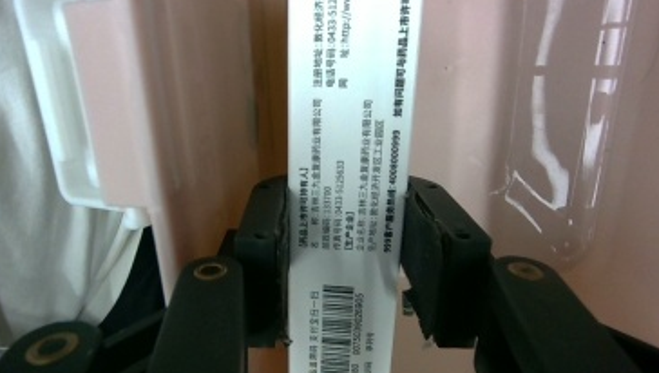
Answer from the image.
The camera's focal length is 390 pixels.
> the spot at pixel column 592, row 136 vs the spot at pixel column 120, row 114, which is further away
That's the spot at pixel column 592, row 136.
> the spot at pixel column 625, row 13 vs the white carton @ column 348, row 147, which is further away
That's the spot at pixel column 625, row 13.
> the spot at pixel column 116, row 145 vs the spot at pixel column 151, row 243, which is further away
That's the spot at pixel column 151, row 243.
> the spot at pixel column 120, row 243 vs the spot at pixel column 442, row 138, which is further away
That's the spot at pixel column 120, row 243.
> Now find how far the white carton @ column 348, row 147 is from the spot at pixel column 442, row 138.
The distance is about 11.7 cm.
